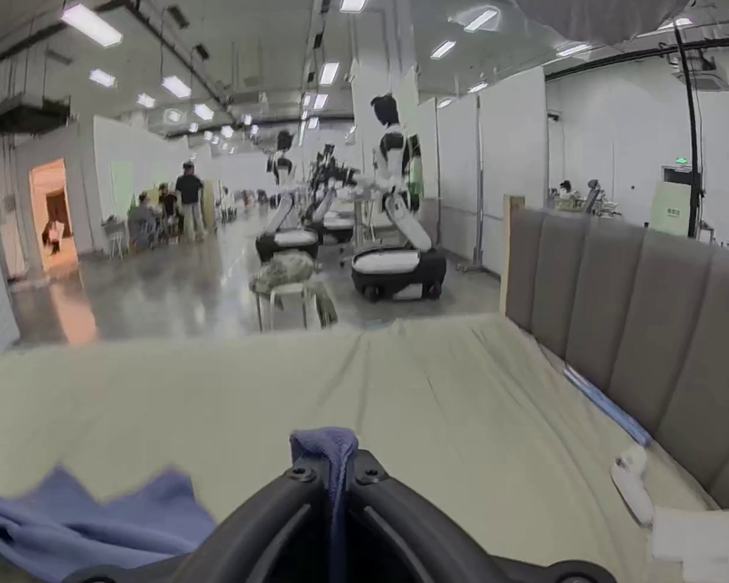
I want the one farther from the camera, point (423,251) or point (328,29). Point (328,29).
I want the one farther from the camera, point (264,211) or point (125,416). Point (264,211).
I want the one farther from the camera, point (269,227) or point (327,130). Point (327,130).
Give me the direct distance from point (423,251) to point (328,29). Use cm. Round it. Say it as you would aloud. Six hundred thirty-four centimetres.
